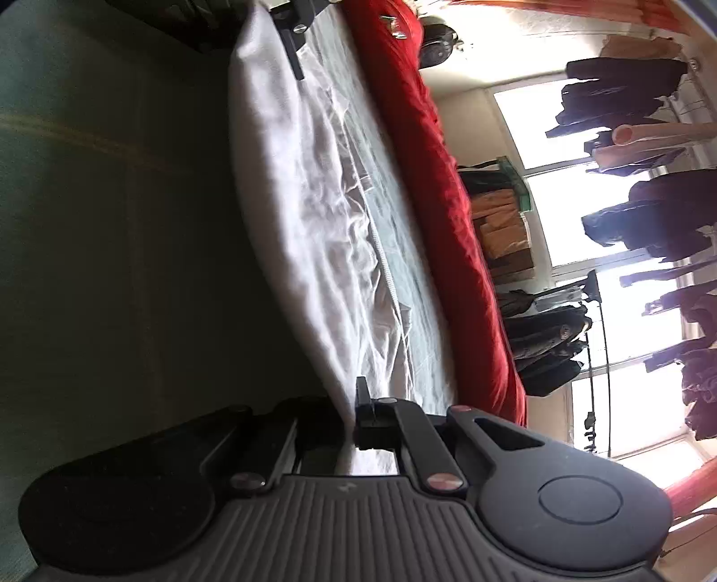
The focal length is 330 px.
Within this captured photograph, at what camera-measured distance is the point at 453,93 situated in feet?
7.988

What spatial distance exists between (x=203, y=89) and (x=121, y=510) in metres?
0.205

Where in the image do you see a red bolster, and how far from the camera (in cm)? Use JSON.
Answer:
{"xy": [443, 215], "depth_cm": 68.4}

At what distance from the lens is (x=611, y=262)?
2073mm

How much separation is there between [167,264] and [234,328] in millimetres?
45

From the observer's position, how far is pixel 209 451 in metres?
0.066

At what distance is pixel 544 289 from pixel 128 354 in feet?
8.569

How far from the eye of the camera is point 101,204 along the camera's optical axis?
96mm

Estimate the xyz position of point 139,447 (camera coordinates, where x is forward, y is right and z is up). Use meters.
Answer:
(0.062, -0.048, -0.033)

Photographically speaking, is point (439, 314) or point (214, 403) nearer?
point (214, 403)

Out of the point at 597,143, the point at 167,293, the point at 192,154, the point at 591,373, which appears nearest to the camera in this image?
the point at 167,293

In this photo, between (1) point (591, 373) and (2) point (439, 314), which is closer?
(2) point (439, 314)

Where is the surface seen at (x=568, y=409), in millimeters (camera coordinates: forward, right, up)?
(2275, 1866, -859)

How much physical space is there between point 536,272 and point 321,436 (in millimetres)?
2614

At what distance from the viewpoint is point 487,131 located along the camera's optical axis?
236.7 cm

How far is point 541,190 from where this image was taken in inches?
90.47

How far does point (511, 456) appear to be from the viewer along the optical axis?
0.063m

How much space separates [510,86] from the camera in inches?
88.43
